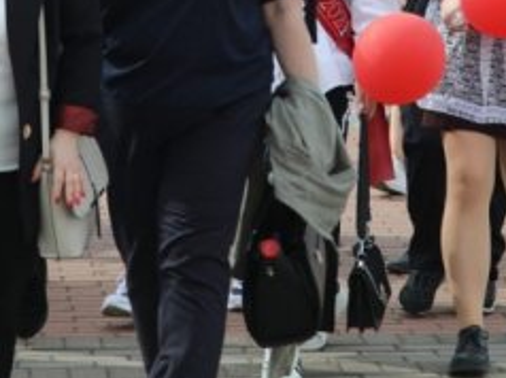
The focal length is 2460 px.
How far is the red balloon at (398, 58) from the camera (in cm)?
661.3
